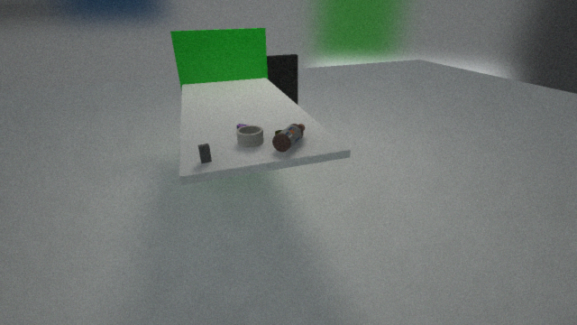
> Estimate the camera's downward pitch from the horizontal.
28 deg
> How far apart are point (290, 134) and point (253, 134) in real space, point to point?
0.130 meters
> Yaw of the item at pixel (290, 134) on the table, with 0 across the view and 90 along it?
63 deg
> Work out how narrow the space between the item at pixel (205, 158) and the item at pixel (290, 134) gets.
0.207 meters
